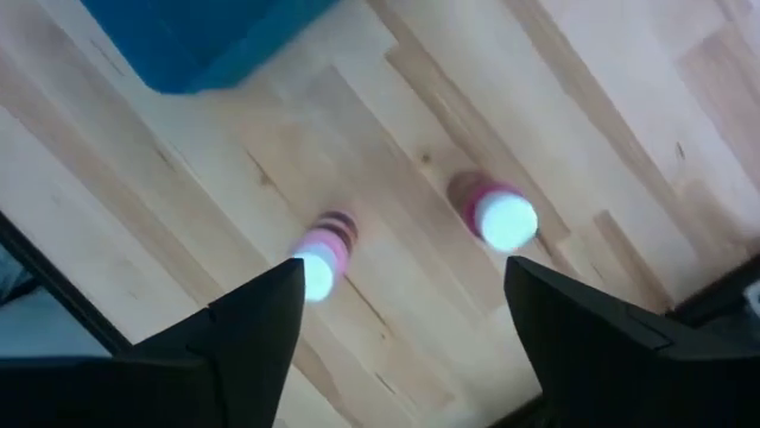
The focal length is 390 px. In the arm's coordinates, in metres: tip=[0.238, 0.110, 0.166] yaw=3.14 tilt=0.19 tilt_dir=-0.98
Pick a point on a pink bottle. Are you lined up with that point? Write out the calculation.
Pink bottle: at (496, 213)
Where the gripper would land: (418, 188)
Error right in the image ≈ 0.038 m
Error up in the image ≈ 0.002 m
Image right, in the arm's axes = (cos(yaw), sin(yaw)) = (cos(3.14), sin(3.14)) = (-1.000, 0.002)
Image up, in the arm's axes = (-sin(yaw), cos(yaw)) = (-0.002, -1.000)
Move = error right * image right + error up * image up = 0.038 * (-1.000, 0.002) + 0.002 * (-0.002, -1.000) = (-0.038, -0.002) m
Target = tip + move = (0.238, 0.110) + (-0.038, -0.002) = (0.200, 0.108) m
Distance to move = sqrt((-0.038)^2 + (-0.002)^2) = 0.038 m
Lined up (within 0.02 m)? 0.038 >= 0.02, so no
